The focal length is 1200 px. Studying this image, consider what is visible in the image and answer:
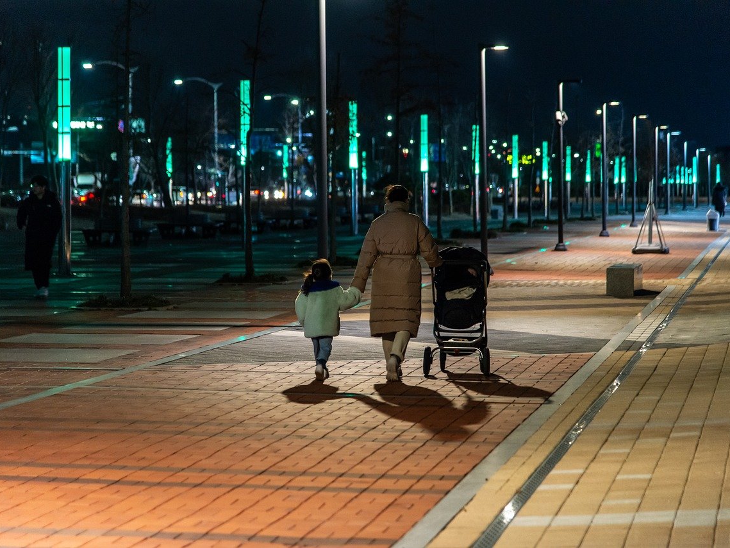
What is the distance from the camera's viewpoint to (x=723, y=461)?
705cm

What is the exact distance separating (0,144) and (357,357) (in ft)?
174

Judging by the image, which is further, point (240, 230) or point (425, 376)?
point (240, 230)

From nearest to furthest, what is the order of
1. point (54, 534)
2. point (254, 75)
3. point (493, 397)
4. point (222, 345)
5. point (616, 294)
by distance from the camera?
point (54, 534) → point (493, 397) → point (222, 345) → point (616, 294) → point (254, 75)

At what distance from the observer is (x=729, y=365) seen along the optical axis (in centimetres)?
1118

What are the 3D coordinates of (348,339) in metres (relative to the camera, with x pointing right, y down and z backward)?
(-0.19, 0.78, -14.23)

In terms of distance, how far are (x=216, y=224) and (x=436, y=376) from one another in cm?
4315

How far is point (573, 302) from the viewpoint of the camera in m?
19.1

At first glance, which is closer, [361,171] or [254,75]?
[254,75]

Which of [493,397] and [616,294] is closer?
[493,397]

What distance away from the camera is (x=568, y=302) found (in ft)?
62.6

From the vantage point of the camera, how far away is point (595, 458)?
7392 mm

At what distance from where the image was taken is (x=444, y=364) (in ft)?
38.1

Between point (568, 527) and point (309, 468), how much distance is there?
198 centimetres

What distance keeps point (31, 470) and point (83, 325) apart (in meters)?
8.97

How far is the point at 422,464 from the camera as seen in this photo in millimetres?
7339

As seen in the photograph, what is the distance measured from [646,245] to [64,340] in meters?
26.9

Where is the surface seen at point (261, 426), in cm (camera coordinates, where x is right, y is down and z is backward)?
(-74, 110, -868)

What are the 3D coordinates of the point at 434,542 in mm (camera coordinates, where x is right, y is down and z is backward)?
(326, 1250, -5609)

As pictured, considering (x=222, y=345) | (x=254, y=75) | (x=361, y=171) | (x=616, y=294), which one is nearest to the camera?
(x=222, y=345)

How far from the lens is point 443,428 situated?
855cm

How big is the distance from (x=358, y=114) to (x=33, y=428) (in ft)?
125

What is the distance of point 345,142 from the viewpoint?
4350cm
